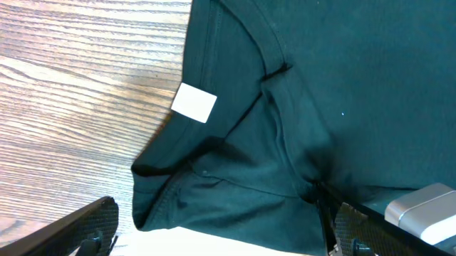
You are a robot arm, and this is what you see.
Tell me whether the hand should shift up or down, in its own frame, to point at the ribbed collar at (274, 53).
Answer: It's up in the gripper's frame.
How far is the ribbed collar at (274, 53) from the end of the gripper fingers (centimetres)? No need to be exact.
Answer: My estimate: 16 cm.
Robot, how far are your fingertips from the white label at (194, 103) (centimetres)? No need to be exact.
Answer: 14 cm from the fingertips.
